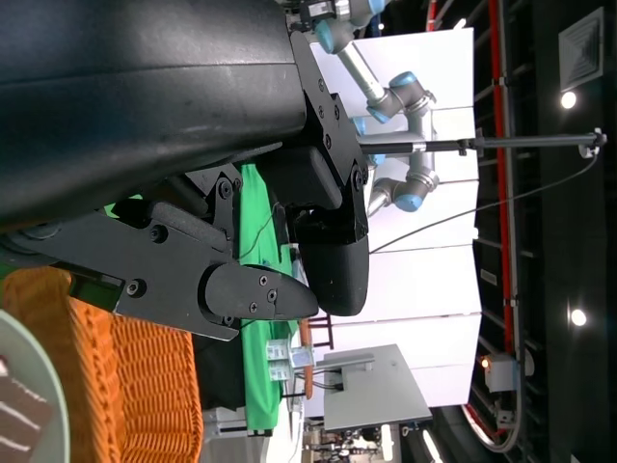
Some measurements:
Checking: how far is the spot at pixel (486, 369) from my camera right now?
a) 335 centimetres b) 231 centimetres c) 486 centimetres d) 705 centimetres
-> c
Give me the range from the camera to the spot at pixel (459, 171).
a) 207 centimetres b) 405 centimetres
-> a
Which one is less deep in the scene, the spot at pixel (561, 376) or the spot at pixel (445, 120)?
a) the spot at pixel (445, 120) b) the spot at pixel (561, 376)
-> a
